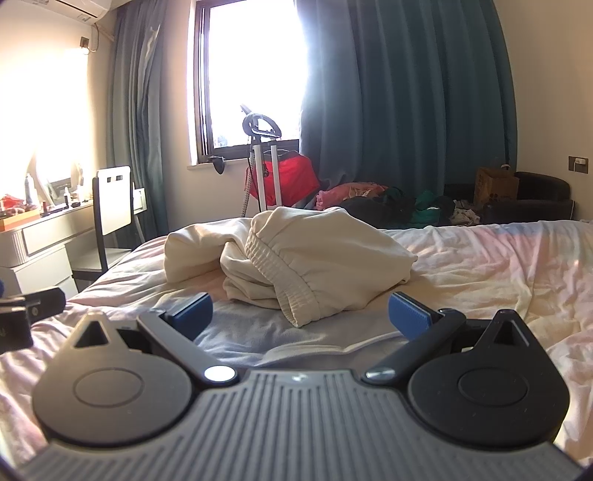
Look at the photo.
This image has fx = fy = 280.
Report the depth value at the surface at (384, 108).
1566 millimeters

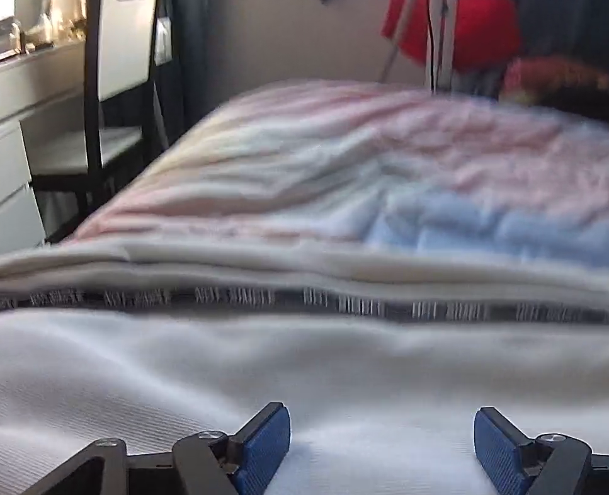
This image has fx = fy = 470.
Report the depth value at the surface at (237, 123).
605 millimeters

